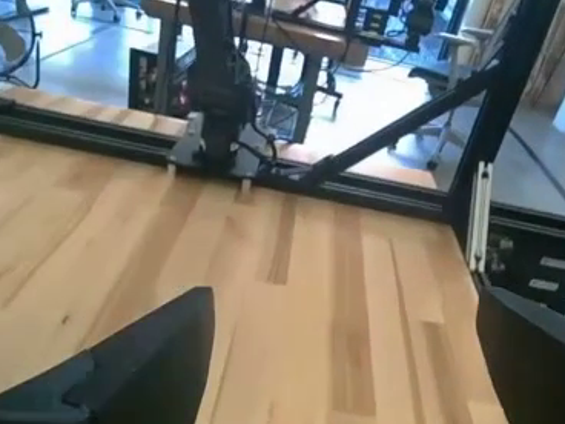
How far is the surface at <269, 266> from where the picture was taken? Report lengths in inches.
Somewhere near 23.0 inches.
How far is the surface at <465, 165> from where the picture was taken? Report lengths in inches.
Somewhere near 28.2 inches.
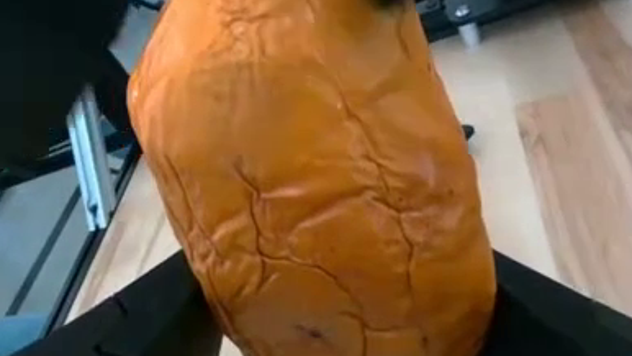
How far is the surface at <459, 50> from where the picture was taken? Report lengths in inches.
Somewhere near 15.0 inches.
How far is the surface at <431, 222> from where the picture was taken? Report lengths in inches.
Somewhere near 2.9 inches.
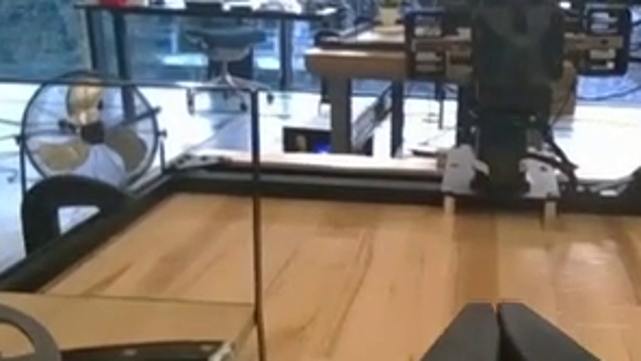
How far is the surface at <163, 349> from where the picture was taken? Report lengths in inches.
Somewhere near 15.1 inches.
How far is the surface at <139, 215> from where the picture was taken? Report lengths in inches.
Somewhere near 29.9 inches.
